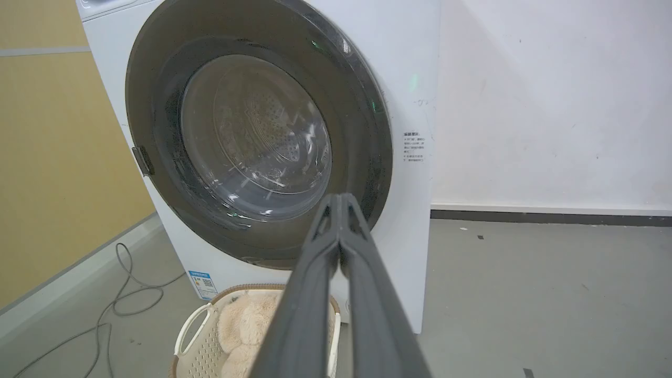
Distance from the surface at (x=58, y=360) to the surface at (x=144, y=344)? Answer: around 23.5 cm
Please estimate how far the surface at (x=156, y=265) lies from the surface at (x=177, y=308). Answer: around 28.8 cm
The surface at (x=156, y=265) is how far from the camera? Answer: around 95.5 cm
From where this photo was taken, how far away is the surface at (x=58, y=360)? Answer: around 62.8 cm
